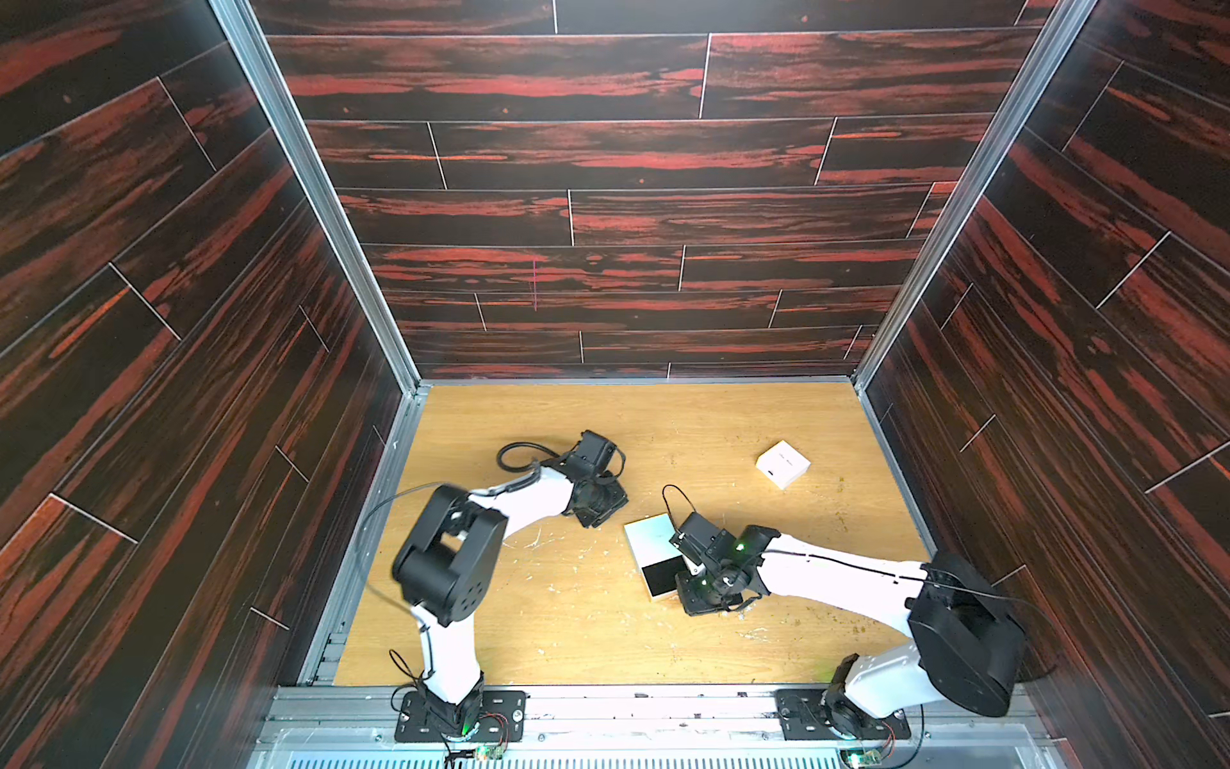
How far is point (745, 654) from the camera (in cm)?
81.9
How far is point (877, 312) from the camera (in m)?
1.090
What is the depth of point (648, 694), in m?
0.785
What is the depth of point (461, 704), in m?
0.643
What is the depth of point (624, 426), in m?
1.136
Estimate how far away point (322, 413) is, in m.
0.887
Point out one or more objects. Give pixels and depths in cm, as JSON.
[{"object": "small white jewelry box", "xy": [782, 465], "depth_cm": 103.0}, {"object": "aluminium right corner post", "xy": [938, 244], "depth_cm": 93.1}]
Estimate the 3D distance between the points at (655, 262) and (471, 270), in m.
0.387
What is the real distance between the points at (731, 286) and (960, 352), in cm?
45.6
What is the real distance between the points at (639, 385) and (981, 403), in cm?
70.3
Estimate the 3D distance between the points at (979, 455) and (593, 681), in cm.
79.8
